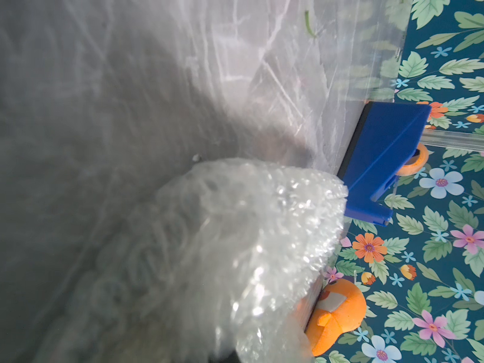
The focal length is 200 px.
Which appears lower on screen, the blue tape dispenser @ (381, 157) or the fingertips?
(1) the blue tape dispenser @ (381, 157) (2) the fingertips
2

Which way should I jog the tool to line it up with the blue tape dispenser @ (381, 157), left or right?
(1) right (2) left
1

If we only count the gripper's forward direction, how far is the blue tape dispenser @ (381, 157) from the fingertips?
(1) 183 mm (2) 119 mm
1

